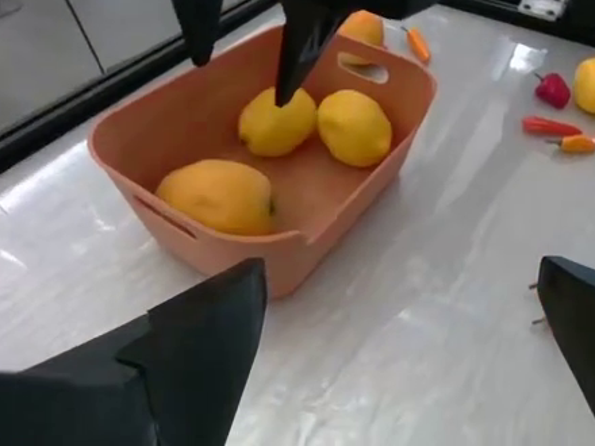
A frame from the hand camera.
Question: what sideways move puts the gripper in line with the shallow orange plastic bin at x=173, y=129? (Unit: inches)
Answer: left 5.5

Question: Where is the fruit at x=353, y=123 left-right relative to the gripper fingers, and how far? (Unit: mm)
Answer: left 17

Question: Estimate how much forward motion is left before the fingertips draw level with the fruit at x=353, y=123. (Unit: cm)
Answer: 22.8

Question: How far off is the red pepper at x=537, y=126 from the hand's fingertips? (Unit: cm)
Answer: 34.2

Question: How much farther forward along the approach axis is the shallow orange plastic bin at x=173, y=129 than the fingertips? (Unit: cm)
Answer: 20.0

